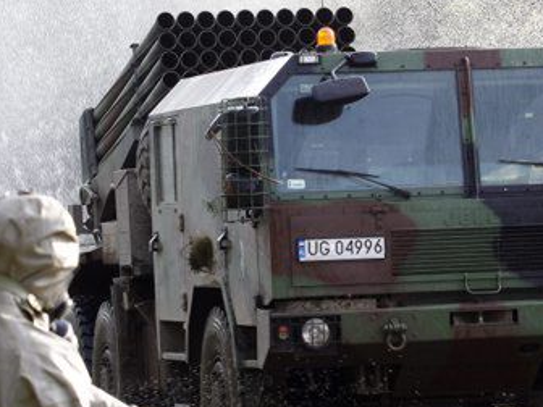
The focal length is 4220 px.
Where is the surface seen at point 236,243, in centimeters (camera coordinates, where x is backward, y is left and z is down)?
(-2314, 19, 22)

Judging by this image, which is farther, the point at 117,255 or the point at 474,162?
the point at 117,255

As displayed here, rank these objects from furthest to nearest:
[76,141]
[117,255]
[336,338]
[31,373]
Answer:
[76,141] > [117,255] > [336,338] > [31,373]

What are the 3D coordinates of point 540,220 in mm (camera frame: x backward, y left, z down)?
(-22358, -1427, 90)

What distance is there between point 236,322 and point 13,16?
2558cm

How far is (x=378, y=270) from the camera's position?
72.7 feet

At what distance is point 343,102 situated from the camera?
877 inches

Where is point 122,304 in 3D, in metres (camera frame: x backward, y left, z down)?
(-29.17, 1.03, 0.70)

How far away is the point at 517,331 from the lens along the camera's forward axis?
72.6ft

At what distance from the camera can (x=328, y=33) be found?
23446 mm

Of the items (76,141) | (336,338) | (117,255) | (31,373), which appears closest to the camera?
(31,373)

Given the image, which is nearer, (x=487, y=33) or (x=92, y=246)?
(x=92, y=246)

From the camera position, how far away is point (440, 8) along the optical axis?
45.1m

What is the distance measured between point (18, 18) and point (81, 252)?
56.3 ft

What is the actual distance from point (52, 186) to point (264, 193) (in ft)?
65.7

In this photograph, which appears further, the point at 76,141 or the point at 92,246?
the point at 76,141

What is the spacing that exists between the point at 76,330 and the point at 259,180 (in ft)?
33.4

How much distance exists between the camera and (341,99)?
22146 mm

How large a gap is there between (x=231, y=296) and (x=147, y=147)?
4129 millimetres

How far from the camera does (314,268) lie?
72.5 ft

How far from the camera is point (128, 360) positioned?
29337 millimetres

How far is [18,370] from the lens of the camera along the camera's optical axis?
893cm

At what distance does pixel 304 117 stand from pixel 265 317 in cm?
111
